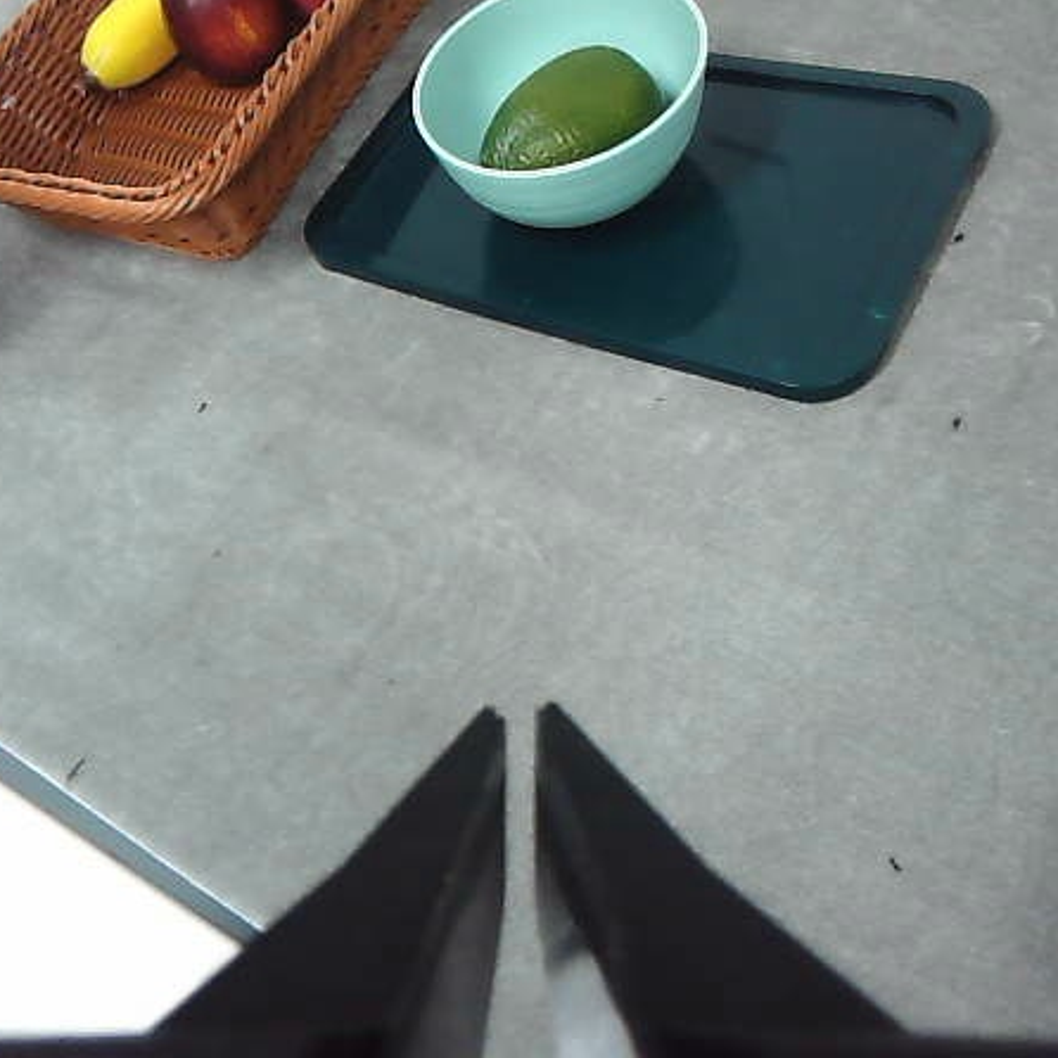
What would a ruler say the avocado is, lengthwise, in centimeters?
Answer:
I make the avocado about 7.4 centimeters.
